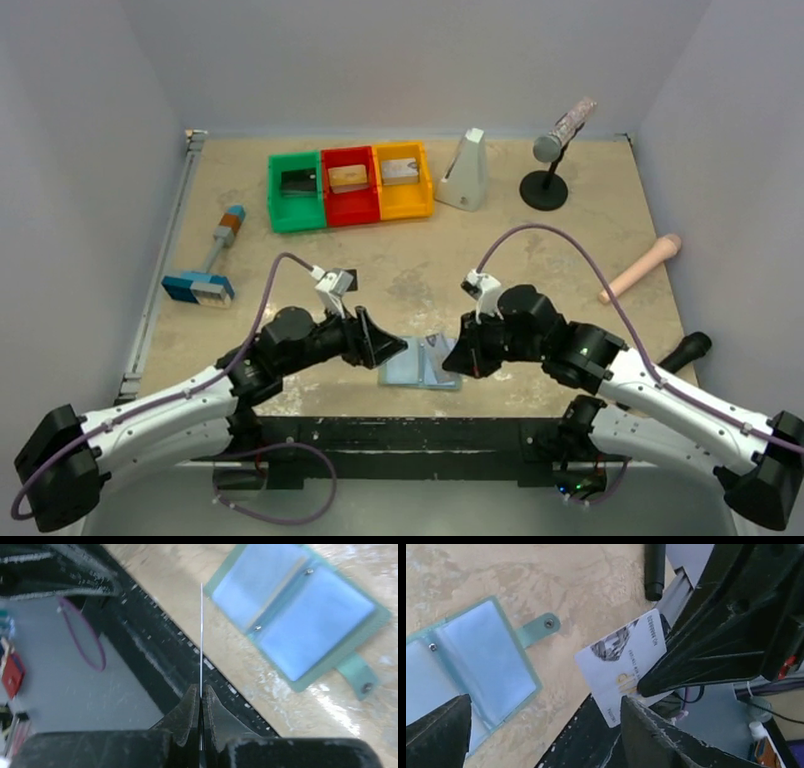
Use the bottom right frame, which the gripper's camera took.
How far is the silver-grey card seen at [622, 666] beyond where the jaws currently end, along the gripper axis? In centimetres, please. Just the number.
4.4
How far should the end effector advance along its axis to be level with the card holder seen at [437, 675]? In centimetres, please. Just the number.
7.6
What lateral offset do the fingertips have to make up to be aligned with the card holder seen at [437, 675]? In centimetres, please. Just the number. Count right as positive.
-8.8
Is the silver-grey card seen at [622, 666] leftward or rightward of the gripper?
right
